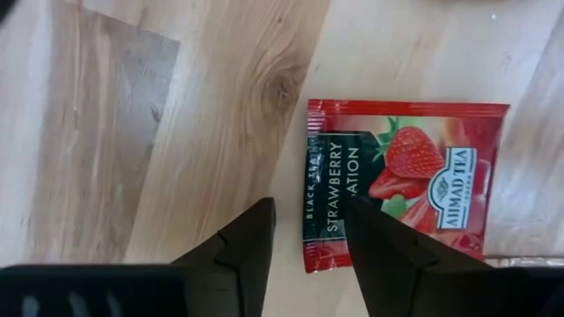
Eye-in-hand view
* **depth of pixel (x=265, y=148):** 3.5 inches
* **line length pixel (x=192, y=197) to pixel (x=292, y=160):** 1.3 inches
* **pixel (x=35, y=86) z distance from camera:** 3.0 inches
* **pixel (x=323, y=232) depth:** 3.8 inches
